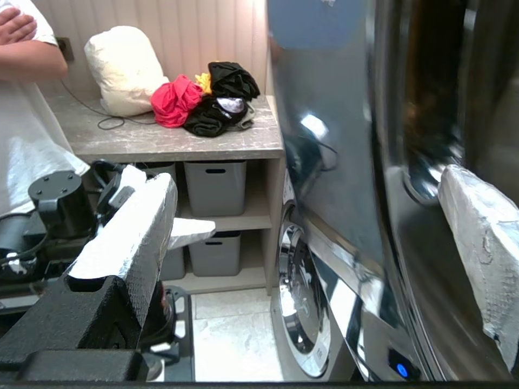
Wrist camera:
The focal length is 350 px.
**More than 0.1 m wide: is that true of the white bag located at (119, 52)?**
yes

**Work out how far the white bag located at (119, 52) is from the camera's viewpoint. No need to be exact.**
Close to 1.3 m.

